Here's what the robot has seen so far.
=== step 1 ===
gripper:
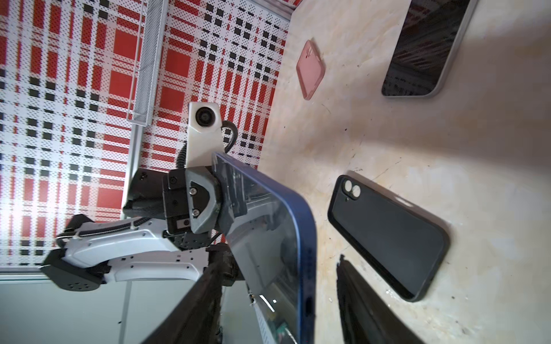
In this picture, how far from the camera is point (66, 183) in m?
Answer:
Approximately 0.617 m.
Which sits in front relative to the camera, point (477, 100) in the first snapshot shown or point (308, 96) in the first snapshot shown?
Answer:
Point (477, 100) in the first snapshot shown.
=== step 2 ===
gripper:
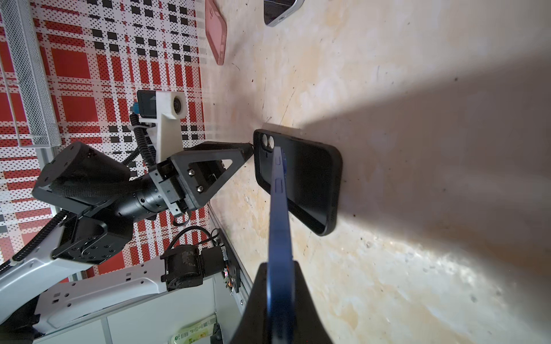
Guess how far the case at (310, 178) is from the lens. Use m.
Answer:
Approximately 0.174 m.
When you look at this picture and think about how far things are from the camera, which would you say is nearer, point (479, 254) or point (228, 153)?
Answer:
Point (479, 254).
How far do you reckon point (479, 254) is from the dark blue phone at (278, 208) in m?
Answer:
Approximately 0.089 m.
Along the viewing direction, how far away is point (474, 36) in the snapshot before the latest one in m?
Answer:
Approximately 0.171 m.
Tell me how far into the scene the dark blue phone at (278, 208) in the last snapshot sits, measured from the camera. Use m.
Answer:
Approximately 0.082 m.
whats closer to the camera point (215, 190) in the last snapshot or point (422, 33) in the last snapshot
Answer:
Point (422, 33) in the last snapshot.
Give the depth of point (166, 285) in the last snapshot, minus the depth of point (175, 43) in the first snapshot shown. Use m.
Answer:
-0.223 m.
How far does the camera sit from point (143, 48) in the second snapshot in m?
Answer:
Approximately 0.621 m.
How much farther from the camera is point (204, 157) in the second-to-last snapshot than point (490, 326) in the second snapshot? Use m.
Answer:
0.143 m.
